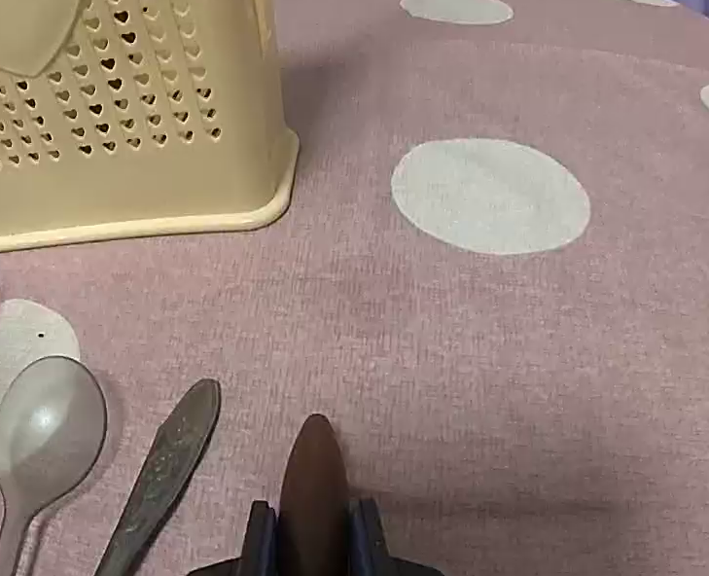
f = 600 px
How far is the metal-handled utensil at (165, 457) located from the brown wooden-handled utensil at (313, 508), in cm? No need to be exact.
5 cm

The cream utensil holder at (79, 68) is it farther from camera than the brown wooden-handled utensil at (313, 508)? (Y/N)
Y

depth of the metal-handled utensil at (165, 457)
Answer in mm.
142 mm

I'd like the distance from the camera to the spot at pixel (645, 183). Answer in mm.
215 mm

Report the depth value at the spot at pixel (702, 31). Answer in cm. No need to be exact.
34 cm

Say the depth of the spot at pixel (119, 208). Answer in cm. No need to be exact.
20 cm

